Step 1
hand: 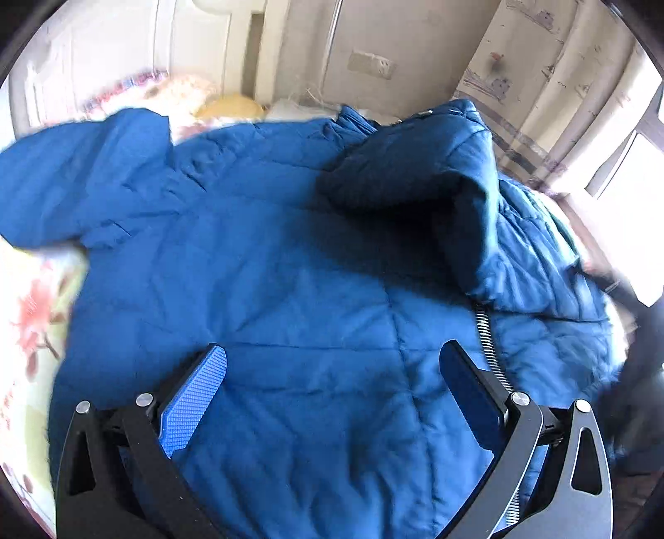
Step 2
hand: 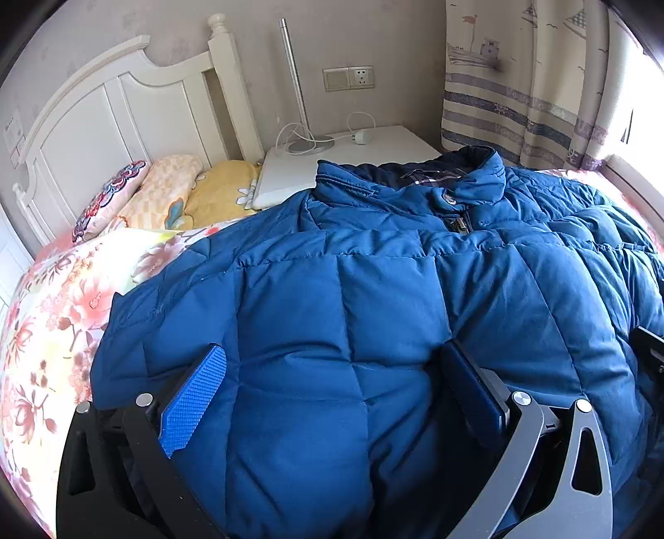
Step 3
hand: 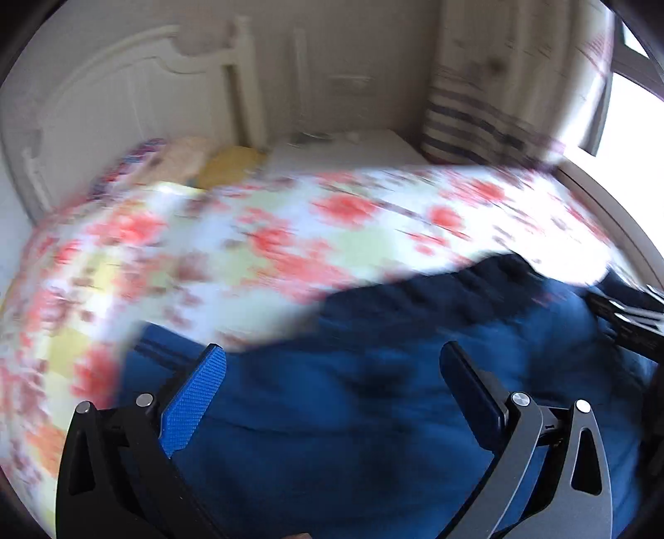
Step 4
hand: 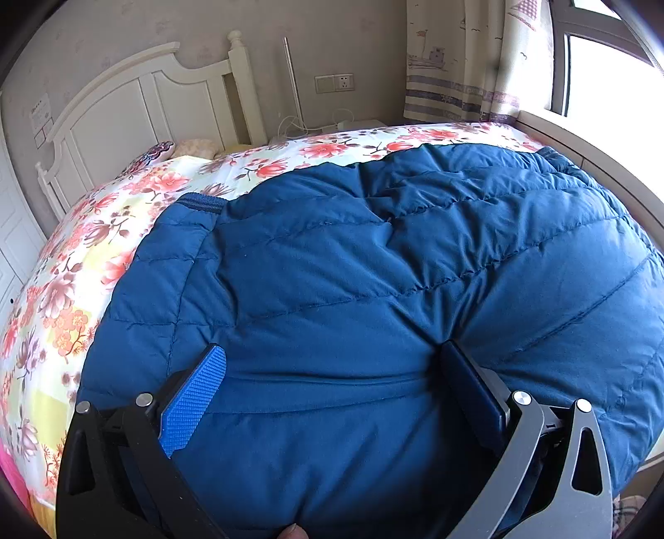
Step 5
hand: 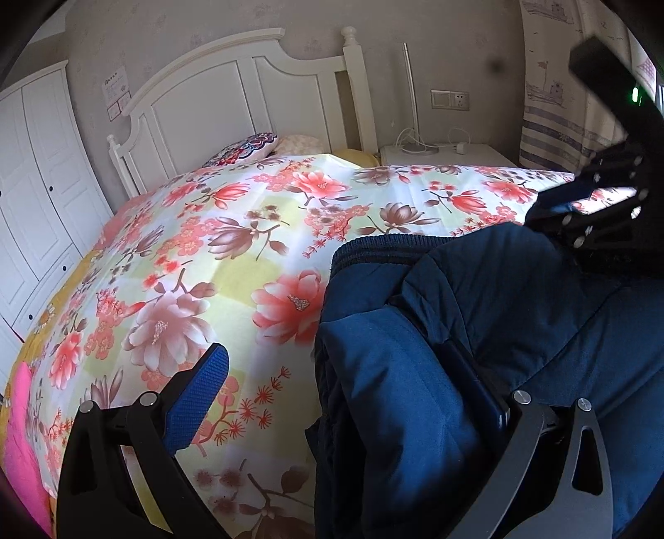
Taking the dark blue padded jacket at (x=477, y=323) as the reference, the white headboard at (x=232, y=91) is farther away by 74.0 cm.
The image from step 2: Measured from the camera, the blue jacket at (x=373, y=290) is 10.3 cm away.
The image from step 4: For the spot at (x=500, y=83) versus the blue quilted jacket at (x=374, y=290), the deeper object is the spot at (x=500, y=83).
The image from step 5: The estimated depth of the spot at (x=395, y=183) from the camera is 35.3 cm.
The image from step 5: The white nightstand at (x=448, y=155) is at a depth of 80.9 cm.
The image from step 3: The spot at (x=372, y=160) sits 72.0 cm from the camera.
